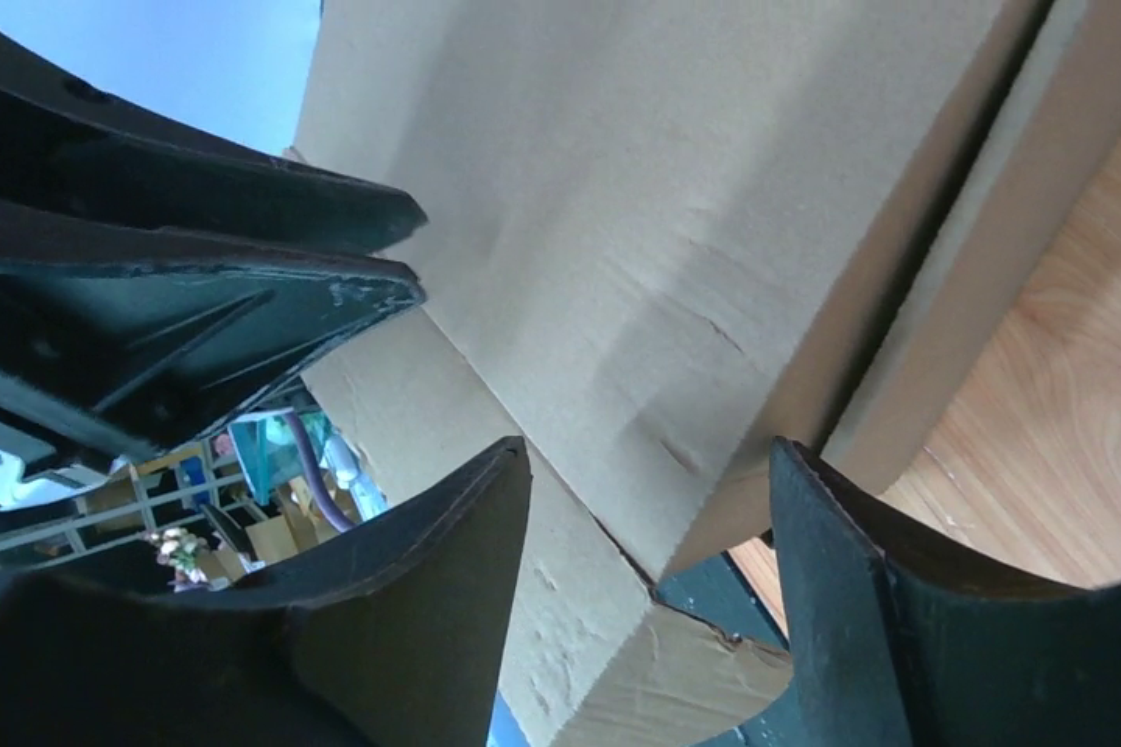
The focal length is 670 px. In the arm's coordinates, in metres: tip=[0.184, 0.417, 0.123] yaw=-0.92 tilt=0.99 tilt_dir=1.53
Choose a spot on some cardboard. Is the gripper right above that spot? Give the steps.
Cardboard: pixel (1107, 39)
Where the gripper would land: (639, 444)
Error right in the image ≈ 0.062 m
Error up in the image ≈ 0.083 m
Image right, in the arm's axes = (cos(yaw), sin(yaw)) = (cos(-0.92), sin(-0.92)) = (0.606, -0.796)
Image up, in the arm's axes = (-sin(yaw), cos(yaw)) = (0.796, 0.606)
Move = error right * image right + error up * image up = 0.062 * (0.606, -0.796) + 0.083 * (0.796, 0.606) = (0.104, 0.001) m
Target = tip + move = (0.184, 0.417) + (0.104, 0.001) = (0.288, 0.418) m
Length of the move = sqrt(0.104^2 + 0.001^2) = 0.104 m
Lined up (within 0.02 m)? 0.104 >= 0.02, so no
